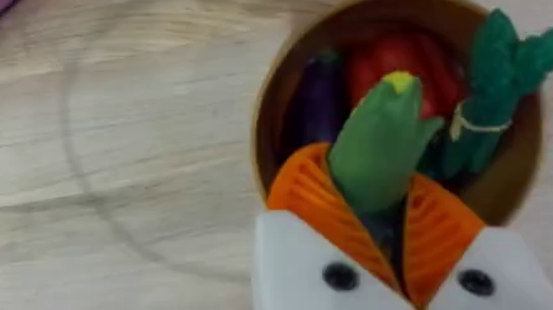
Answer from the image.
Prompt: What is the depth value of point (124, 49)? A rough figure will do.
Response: 0.34 m

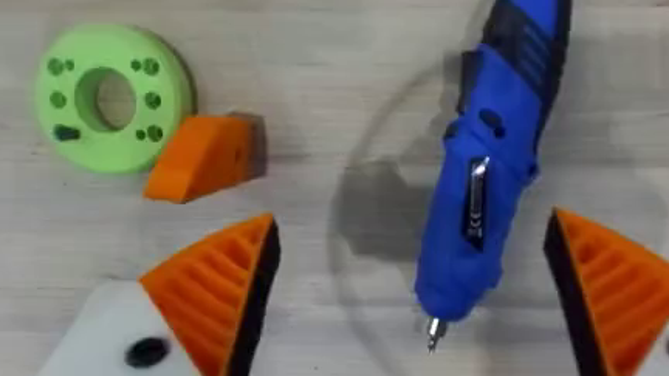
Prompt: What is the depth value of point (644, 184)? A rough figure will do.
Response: 0.32 m

